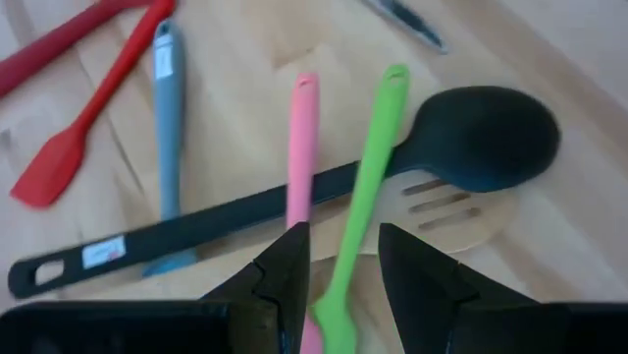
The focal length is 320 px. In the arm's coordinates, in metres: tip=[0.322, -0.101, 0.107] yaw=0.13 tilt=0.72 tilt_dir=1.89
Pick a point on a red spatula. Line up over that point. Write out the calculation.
Red spatula: at (44, 180)
Where the gripper would land: (357, 259)
Offset right in the picture: about -0.236 m
Offset up in the picture: about 0.064 m
Picture right, in the arm's axes = (cos(yaw), sin(yaw)) = (cos(0.13), sin(0.13)) = (0.992, 0.130)
Picture up, in the arm's axes = (-sin(yaw), cos(yaw)) = (-0.130, 0.992)
Move = offset right * picture right + offset up * picture up = -0.236 * (0.992, 0.130) + 0.064 * (-0.130, 0.992) = (-0.242, 0.033) m
New position = tip + move = (0.322, -0.101) + (-0.242, 0.033) = (0.080, -0.068) m
Distance to move = sqrt((-0.242)^2 + 0.033^2) = 0.244 m
Already lined up (within 0.02 m)? 0.244 >= 0.02, so no
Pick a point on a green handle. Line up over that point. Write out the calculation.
Green handle: at (389, 106)
Where the gripper would land: (357, 259)
Offset right in the picture: about 0.024 m
Offset up in the picture: about 0.082 m
Picture right, in the arm's axes = (cos(yaw), sin(yaw)) = (cos(0.13), sin(0.13)) = (0.992, 0.130)
Picture up, in the arm's axes = (-sin(yaw), cos(yaw)) = (-0.130, 0.992)
Move = offset right * picture right + offset up * picture up = 0.024 * (0.992, 0.130) + 0.082 * (-0.130, 0.992) = (0.013, 0.084) m
New position = tip + move = (0.322, -0.101) + (0.013, 0.084) = (0.335, -0.017) m
Distance to move = sqrt(0.013^2 + 0.084^2) = 0.085 m
Already lined up (within 0.02 m)? 0.085 >= 0.02, so no
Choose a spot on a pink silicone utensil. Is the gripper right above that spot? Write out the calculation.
Pink silicone utensil: at (304, 112)
Where the gripper would land: (357, 259)
Offset right in the picture: about -0.026 m
Offset up in the picture: about 0.084 m
Picture right, in the arm's axes = (cos(yaw), sin(yaw)) = (cos(0.13), sin(0.13)) = (0.992, 0.130)
Picture up, in the arm's axes = (-sin(yaw), cos(yaw)) = (-0.130, 0.992)
Move = offset right * picture right + offset up * picture up = -0.026 * (0.992, 0.130) + 0.084 * (-0.130, 0.992) = (-0.037, 0.080) m
New position = tip + move = (0.322, -0.101) + (-0.037, 0.080) = (0.285, -0.021) m
Distance to move = sqrt((-0.037)^2 + 0.080^2) = 0.088 m
Lined up (within 0.02 m)? 0.088 >= 0.02, so no
